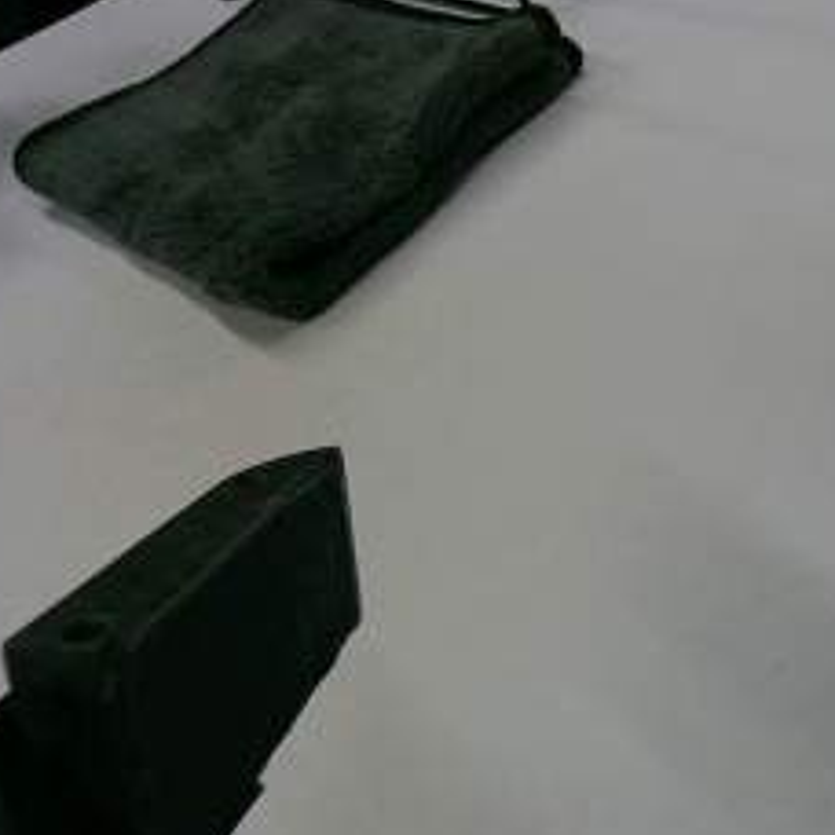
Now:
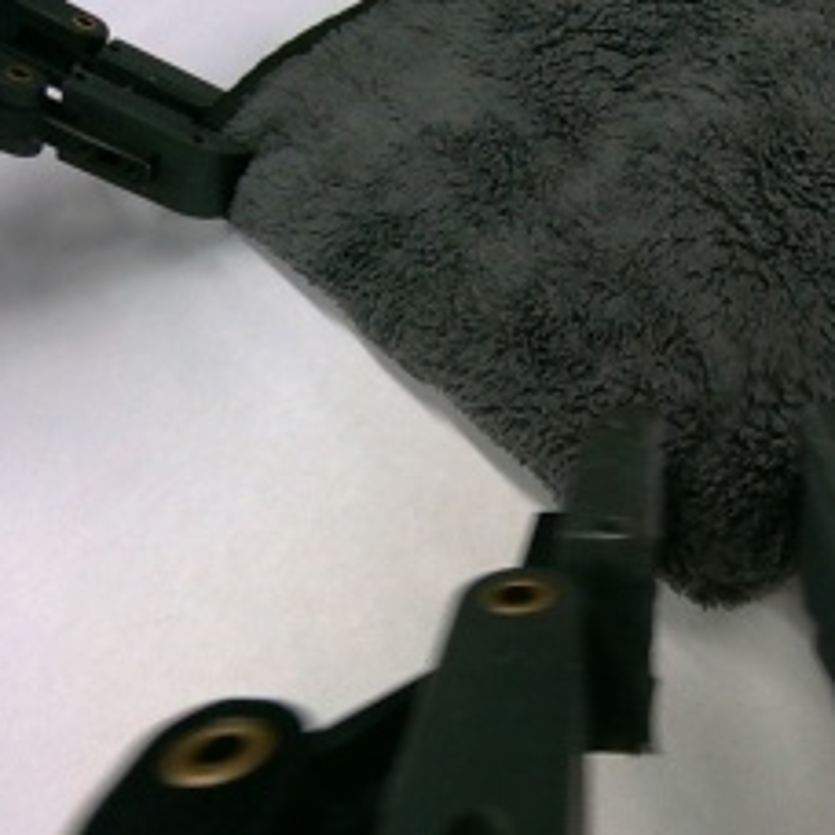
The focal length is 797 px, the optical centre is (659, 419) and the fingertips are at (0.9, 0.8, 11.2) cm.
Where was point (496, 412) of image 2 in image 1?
[174, 247]
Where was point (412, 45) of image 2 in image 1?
[174, 93]
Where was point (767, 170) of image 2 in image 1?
[324, 126]
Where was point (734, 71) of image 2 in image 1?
[328, 87]
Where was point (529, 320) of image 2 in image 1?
[197, 205]
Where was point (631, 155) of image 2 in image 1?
[274, 135]
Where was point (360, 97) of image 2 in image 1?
[136, 121]
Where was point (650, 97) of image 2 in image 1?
[288, 104]
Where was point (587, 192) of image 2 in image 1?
[246, 150]
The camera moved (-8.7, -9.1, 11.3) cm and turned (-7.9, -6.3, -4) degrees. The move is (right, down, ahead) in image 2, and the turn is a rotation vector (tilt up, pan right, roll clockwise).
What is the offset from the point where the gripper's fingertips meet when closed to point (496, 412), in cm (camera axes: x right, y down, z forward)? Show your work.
Match in image 1: (174, 247)
Lens distortion: small
With the camera's turn undone = (174, 247) rotated by (7.9, 6.3, 4) degrees = (286, 111)
Disparity in y = 111 - 412 = -301 px
Pixels from centre = 111 - 419 = -308 px
Depth = (focal length * move down - pixels from centre * move ahead) / disparity = (797 * (-9.1) - (-308) * 11.3) / (-301) = (-7252.7 - (-3480.4)) / (-301) = -3772.3 / (-301) = 12.5 cm
Right of the camera = (x - centre x) * depth / focal length = (496 - 659) * 12.5 / 797 = -2.6 cm
Down from the camera = (y - centre y) * depth / focal length = (412 - 419) * 12.5 / 797 = -0.1 cm
From the fingertips = (right, down, depth) - fingertips = (-2.6, -0.1, 12.5) - (0.9, 0.8, 11.2) = (-3.5, -0.9, 1.3) cm
Between the fingers? maybe
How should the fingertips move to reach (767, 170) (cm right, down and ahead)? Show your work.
Match in image 1: (324, 126)
Lens distortion: small
With the camera's turn undone = (324, 126) rotated by (7.9, 6.3, 4) degrees = (431, -13)
Disparity in x = 431 - 767 = -336 px
Pixels from centre = 431 - 659 = -228 px
Depth = (focal length * move right - pixels from centre * move ahead) / disparity = (797 * (-8.7) - (-228) * 11.3) / (-336) = (-6933.9 - (-2576.4)) / (-336) = -4357.5 / (-336) = 13.0 cm
Right of the camera = (x - centre x) * depth / focal length = (767 - 659) * 13.0 / 797 = 1.8 cm
Down from the camera = (y - centre y) * depth / focal length = (170 - 419) * 13.0 / 797 = -4.1 cm
From the fingertips = (right, down, depth) - fingertips = (1.8, -4.1, 13.0) - (0.9, 0.8, 11.2) = (0.9, -4.9, 1.8) cm
Between the fingers? no
